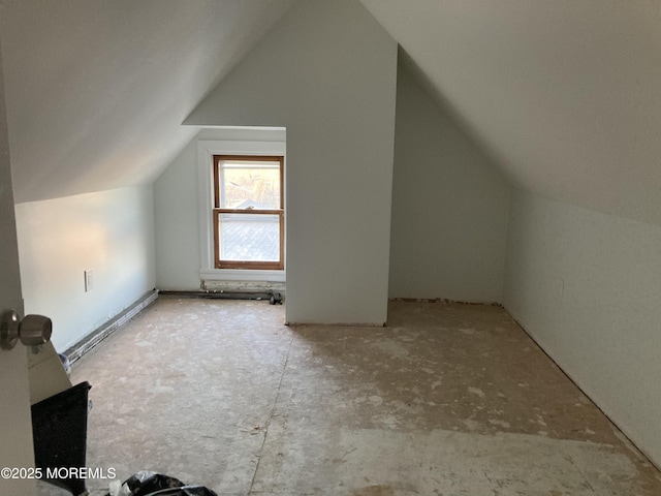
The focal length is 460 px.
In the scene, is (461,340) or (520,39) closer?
(520,39)

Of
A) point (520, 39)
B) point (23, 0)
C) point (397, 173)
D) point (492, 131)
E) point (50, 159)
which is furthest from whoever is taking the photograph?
point (397, 173)

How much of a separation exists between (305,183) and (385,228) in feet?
2.23

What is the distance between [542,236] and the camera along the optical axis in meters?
3.27

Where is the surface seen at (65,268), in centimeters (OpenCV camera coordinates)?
(-163, 12, 281)

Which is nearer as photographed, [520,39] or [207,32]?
[520,39]

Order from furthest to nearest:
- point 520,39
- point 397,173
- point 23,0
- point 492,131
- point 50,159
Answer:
point 397,173, point 492,131, point 50,159, point 520,39, point 23,0

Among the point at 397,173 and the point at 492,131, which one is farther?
the point at 397,173

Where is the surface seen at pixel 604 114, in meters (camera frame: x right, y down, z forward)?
(0.90, -0.44, 1.51)

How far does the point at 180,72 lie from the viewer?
8.14 ft

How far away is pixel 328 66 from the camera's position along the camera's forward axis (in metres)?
3.21

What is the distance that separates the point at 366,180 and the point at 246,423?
185 cm

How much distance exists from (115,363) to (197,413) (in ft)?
2.83

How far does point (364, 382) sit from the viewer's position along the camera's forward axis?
103 inches

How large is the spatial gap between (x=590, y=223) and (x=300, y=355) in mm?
1901

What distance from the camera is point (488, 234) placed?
13.4 ft

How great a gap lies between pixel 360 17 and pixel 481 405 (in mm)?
2596

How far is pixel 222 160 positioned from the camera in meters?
4.13

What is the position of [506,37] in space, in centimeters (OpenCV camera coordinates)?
(64, -77, 167)

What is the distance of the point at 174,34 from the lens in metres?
2.04

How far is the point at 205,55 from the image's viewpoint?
8.34ft

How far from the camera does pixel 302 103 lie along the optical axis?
10.6 ft

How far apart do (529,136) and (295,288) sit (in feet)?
6.28
